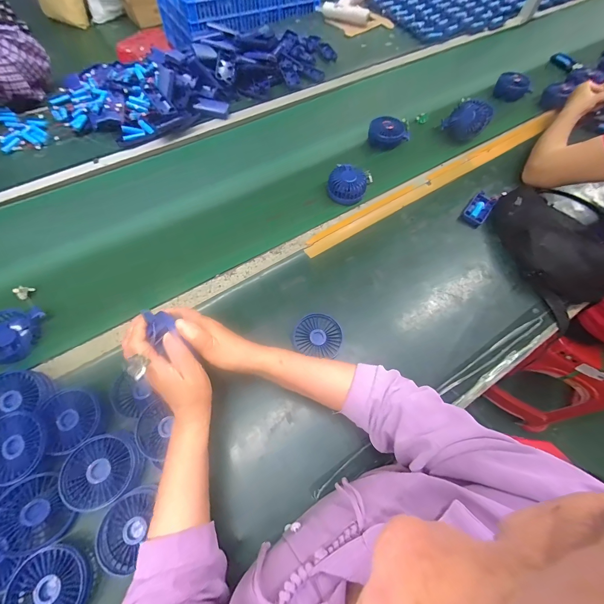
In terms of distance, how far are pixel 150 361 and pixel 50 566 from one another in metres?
0.29

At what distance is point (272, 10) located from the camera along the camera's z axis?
112.4cm

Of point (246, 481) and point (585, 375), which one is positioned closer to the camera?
point (246, 481)

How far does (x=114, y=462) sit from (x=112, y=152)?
2.183ft

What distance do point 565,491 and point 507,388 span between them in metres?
1.05

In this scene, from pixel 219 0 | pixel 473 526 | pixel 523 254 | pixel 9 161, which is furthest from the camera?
pixel 219 0

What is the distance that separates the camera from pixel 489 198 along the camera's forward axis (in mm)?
639

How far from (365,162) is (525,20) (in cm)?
74.0

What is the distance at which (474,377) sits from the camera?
1.646 feet

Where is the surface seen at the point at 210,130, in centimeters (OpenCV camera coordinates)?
(-22.8, -42.7, 72.2)

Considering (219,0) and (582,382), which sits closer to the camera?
(582,382)

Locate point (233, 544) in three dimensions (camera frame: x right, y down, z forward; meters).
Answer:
(-0.089, 0.314, 0.377)

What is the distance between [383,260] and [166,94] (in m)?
0.66

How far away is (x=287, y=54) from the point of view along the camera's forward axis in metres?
0.82

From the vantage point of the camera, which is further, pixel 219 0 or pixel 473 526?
pixel 219 0

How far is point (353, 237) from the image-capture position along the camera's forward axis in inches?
23.25

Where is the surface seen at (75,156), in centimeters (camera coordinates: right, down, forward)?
(-52.9, -33.9, 68.0)

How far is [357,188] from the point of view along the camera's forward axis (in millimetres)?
628

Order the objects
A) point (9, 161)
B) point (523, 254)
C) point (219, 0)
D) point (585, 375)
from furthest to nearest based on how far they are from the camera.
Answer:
point (219, 0) → point (585, 375) → point (9, 161) → point (523, 254)

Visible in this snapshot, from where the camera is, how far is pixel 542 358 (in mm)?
857

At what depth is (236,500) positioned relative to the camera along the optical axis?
0.40m

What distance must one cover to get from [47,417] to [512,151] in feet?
3.29

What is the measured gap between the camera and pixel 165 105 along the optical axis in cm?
70.8
